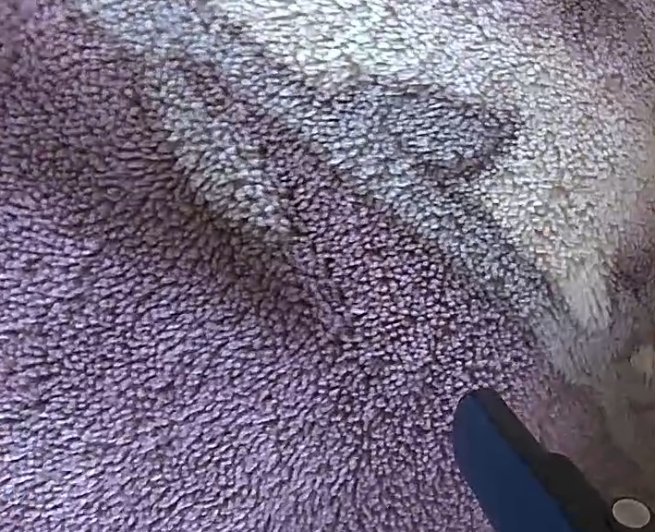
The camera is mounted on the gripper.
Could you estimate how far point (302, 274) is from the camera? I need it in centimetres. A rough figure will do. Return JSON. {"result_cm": 12}
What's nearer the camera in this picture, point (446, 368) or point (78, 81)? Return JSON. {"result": "point (78, 81)"}
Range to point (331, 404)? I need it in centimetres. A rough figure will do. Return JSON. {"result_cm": 12}
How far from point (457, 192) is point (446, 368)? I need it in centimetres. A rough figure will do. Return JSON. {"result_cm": 4}
